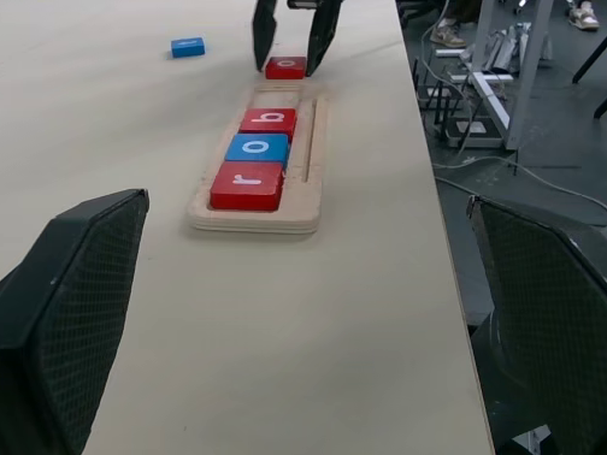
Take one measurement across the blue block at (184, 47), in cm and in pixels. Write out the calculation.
Physical span: about 2.9 cm
Endpoints: (171, 49), (203, 46)
Apparent span = sqrt((203 - 171)^2 + (49 - 46)^2) = 32 px
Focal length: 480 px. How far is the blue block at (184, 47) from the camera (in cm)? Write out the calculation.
Distance = focal length * physical span / apparent span = 480 * 2.9 / 32 = 43.5 cm
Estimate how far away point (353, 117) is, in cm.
30.4
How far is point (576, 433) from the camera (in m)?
0.068
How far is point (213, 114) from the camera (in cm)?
32.0
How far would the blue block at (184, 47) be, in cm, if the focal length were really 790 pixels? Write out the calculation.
Distance = focal length * physical span / apparent span = 790 * 2.9 / 32 = 71.6 cm
